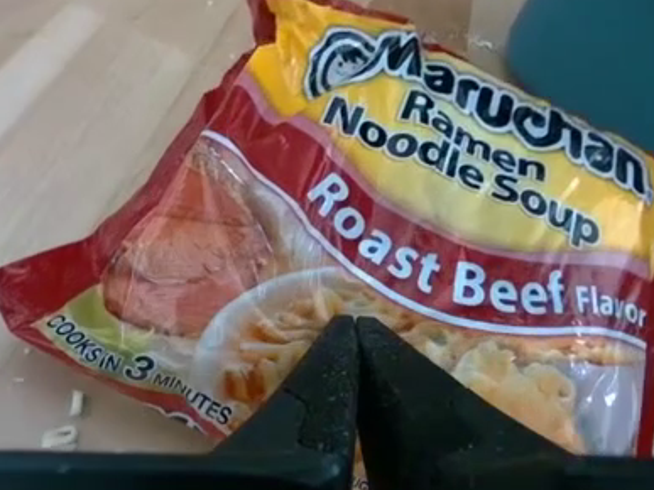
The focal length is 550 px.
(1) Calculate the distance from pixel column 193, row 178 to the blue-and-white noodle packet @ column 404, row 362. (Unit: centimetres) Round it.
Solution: I can't find the blue-and-white noodle packet in this picture.
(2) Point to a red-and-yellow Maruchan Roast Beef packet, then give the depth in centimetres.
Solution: column 431, row 239, 13 centimeters
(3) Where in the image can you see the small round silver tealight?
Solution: I can't see the small round silver tealight here.
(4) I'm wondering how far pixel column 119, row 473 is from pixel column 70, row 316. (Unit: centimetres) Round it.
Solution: approximately 9 centimeters
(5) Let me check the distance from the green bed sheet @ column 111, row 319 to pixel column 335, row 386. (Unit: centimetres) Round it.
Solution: There isn't a green bed sheet in this view.
